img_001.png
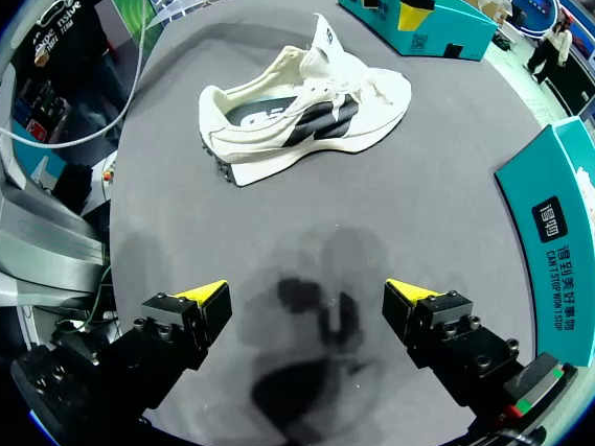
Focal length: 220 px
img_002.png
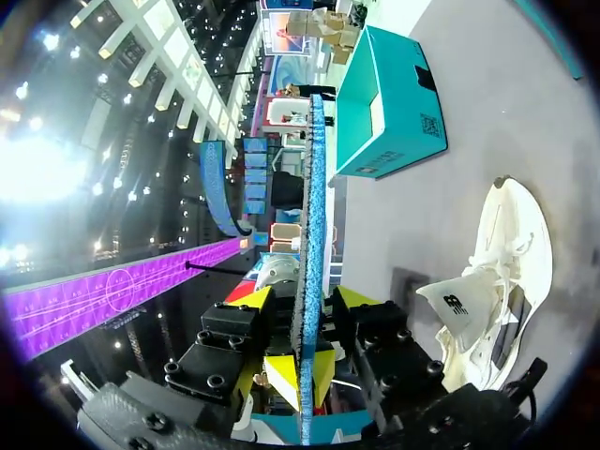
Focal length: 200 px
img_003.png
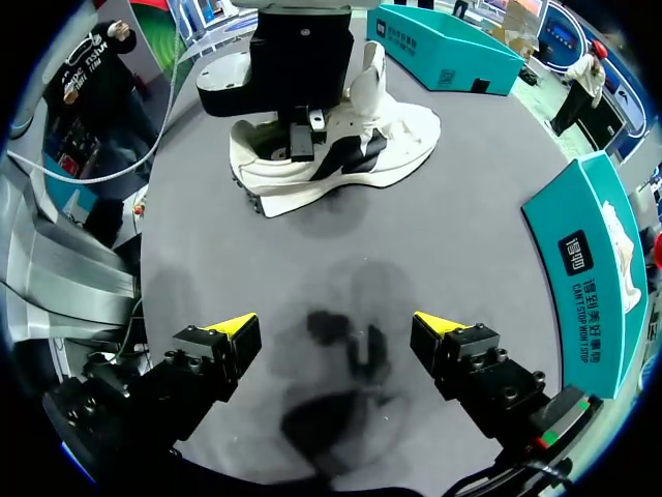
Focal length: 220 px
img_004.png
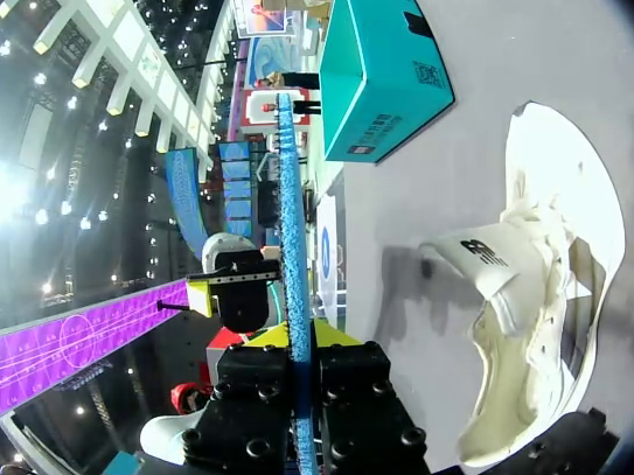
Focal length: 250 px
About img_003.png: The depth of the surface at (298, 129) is 155 millimetres.
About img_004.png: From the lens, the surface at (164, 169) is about 6448 millimetres away.
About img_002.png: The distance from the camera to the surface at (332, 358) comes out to 105 millimetres.
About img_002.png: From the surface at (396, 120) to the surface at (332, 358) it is 320 millimetres.
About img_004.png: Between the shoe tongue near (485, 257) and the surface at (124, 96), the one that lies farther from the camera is the surface at (124, 96).
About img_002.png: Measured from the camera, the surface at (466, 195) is 240 millimetres away.
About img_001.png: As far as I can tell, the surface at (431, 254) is 228 millimetres from the camera.
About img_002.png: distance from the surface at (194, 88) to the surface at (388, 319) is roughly 7994 millimetres
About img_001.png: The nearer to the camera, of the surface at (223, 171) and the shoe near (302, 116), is the shoe near (302, 116).
